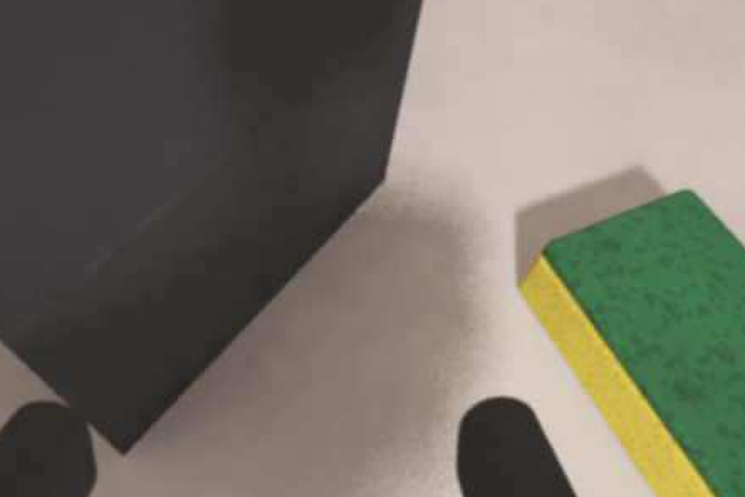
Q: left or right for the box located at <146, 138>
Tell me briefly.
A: left
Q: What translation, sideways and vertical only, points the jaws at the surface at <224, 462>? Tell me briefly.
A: Just 23 millimetres left and 58 millimetres down.
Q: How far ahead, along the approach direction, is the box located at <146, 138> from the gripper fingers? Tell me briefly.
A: The box located at <146, 138>: 49 millimetres.
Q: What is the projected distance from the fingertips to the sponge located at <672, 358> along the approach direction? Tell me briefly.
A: The sponge located at <672, 358>: 68 millimetres.
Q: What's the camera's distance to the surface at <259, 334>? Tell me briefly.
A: Estimated at 204 millimetres.
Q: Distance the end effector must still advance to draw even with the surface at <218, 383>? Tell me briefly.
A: 83 millimetres forward.
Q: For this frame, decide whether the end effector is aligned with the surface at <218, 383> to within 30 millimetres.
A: no
